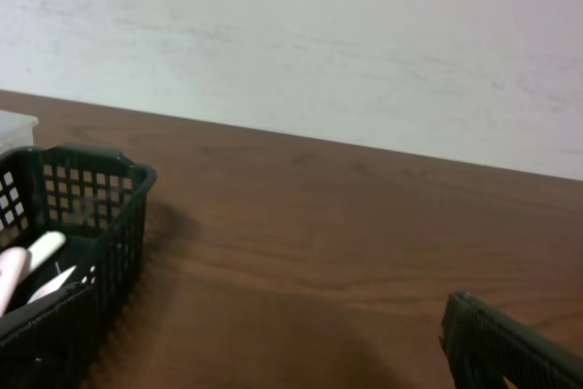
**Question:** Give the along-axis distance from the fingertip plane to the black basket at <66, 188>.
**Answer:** 22.1 cm

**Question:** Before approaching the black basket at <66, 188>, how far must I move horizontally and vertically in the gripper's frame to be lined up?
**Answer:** left by 17.9 cm, down by 7.0 cm

